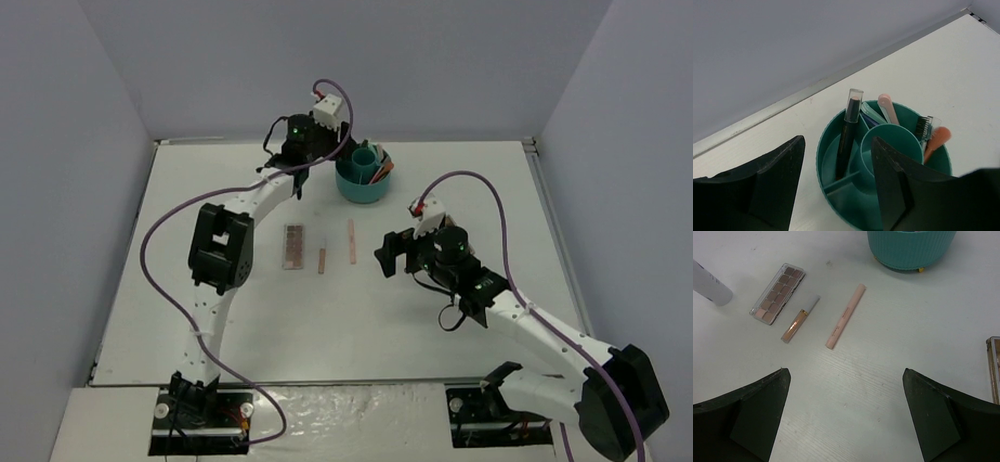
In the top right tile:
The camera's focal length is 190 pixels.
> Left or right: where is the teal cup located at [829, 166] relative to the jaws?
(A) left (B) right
(A) left
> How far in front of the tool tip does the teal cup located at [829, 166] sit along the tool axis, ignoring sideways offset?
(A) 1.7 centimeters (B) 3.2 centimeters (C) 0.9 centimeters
(B) 3.2 centimeters
